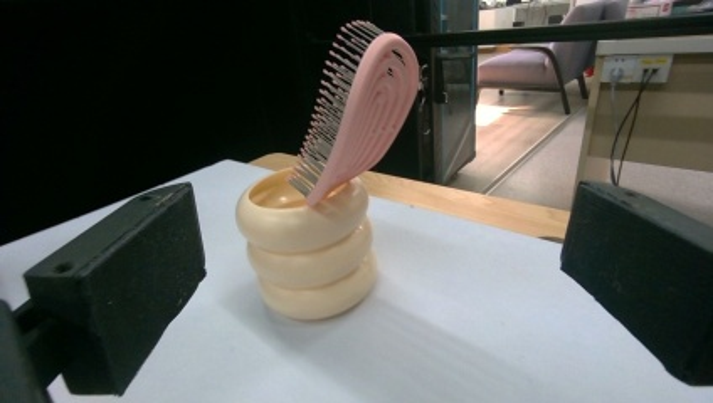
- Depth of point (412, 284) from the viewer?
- Point (412, 284) sits about 31.2cm away.
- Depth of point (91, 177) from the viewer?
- Point (91, 177) sits about 109.3cm away.
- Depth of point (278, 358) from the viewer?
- Point (278, 358) sits about 25.9cm away.
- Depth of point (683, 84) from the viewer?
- Point (683, 84) sits about 107.6cm away.
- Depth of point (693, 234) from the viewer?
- Point (693, 234) sits about 6.6cm away.
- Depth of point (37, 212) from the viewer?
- Point (37, 212) sits about 102.2cm away.
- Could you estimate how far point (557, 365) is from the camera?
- Depth: 22.8cm.
